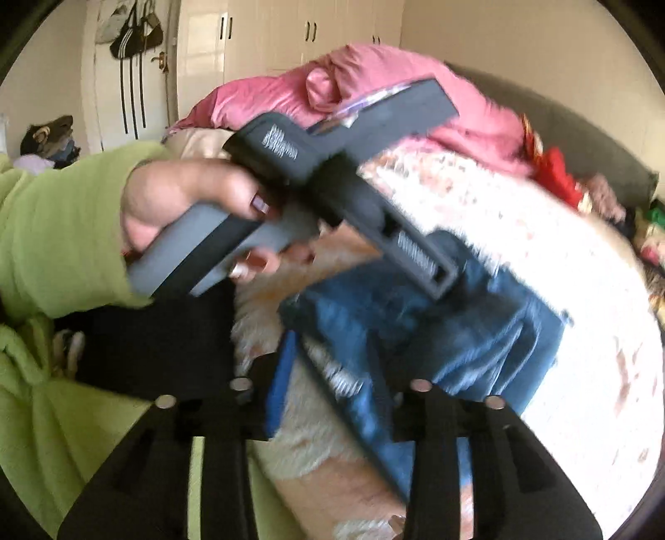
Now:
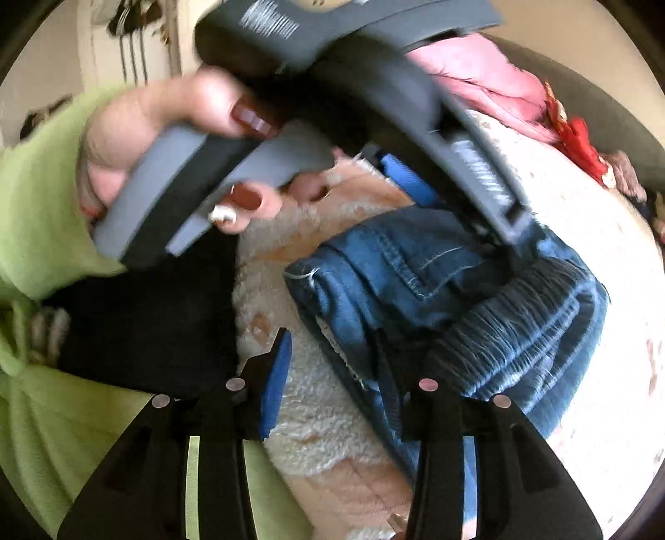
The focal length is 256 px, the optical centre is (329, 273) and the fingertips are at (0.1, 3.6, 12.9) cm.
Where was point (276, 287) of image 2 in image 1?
[271, 321]
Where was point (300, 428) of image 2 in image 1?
[292, 435]
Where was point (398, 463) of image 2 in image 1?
[372, 461]
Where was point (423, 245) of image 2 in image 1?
[386, 289]
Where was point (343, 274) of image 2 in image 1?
[325, 307]
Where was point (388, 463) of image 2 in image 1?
[364, 461]
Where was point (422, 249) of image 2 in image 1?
[384, 292]
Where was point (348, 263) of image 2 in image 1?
[329, 300]
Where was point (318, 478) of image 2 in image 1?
[307, 477]
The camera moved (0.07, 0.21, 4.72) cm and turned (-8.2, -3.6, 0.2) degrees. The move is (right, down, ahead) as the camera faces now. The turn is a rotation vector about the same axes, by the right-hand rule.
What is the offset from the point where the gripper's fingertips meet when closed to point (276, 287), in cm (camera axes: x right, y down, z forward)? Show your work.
In image 1: (271, 321)
Lens distortion: too large to triangulate
Depth by eye ≈ 19.5 cm
Right of the camera ≈ -4.2 cm
Down from the camera ≈ 1.1 cm
Offset = (right, down, depth) − fingertips = (-4.2, 1.1, 19.5) − (0.1, 3.6, 12.9) = (-4.3, -2.5, 6.6) cm
If I closed now, would that point be between the fingertips? no
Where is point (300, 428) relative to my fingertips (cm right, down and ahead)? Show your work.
In image 1: (292, 435)
Lens distortion: too large to triangulate
Depth by eye ≈ 14.7 cm
Right of the camera ≈ -1.9 cm
Down from the camera ≈ 10.3 cm
Offset = (right, down, depth) − fingertips = (-1.9, 10.3, 14.7) − (0.1, 3.6, 12.9) = (-2.0, 6.7, 1.8) cm
If I closed now, would that point be between the fingertips? no
